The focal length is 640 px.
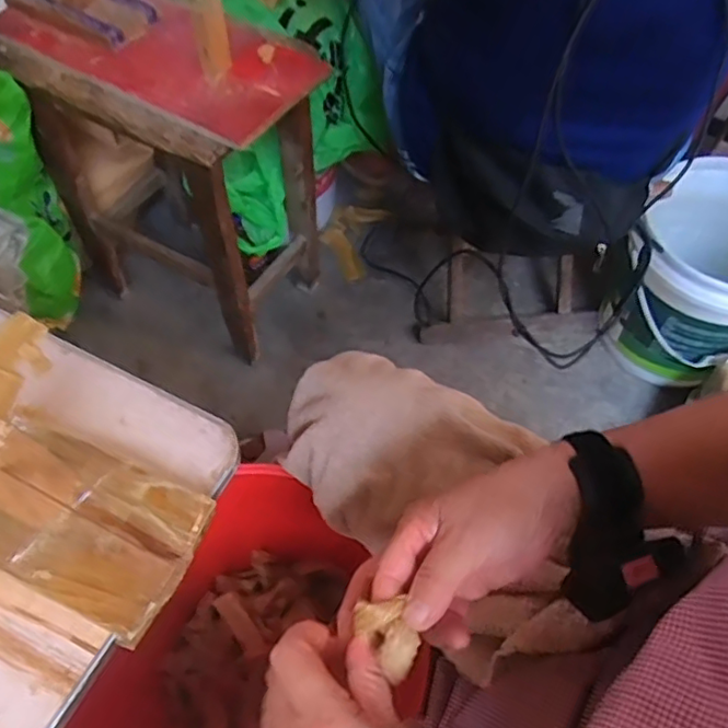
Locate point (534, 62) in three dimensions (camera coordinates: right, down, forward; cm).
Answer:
(16.5, -28.8, 62.7)

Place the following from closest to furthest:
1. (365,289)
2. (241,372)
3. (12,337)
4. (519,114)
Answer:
(12,337) → (519,114) → (241,372) → (365,289)

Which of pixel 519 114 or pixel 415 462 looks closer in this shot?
pixel 415 462

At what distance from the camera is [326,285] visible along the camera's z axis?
3.666 feet

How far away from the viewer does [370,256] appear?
1.129 meters

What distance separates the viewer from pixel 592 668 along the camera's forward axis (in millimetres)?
376

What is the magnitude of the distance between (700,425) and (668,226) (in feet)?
2.496

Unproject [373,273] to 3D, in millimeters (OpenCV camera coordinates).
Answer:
(18, -156, 1129)

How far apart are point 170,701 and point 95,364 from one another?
17.40 inches

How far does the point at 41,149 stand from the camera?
0.840 metres

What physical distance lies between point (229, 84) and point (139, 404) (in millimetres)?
414

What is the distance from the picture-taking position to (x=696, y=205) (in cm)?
99.4

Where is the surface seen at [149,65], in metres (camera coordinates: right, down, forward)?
(-0.231, -0.321, 0.710)

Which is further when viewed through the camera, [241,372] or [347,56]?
[241,372]

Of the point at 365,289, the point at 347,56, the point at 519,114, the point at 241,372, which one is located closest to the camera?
the point at 519,114

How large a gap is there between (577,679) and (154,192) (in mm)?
938

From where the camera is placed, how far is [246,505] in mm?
608

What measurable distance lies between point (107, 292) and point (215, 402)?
276mm

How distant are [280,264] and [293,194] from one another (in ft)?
0.346

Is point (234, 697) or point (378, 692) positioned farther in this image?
point (234, 697)

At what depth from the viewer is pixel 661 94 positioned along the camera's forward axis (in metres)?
0.648

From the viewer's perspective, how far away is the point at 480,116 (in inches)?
27.70

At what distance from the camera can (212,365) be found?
102.3 centimetres
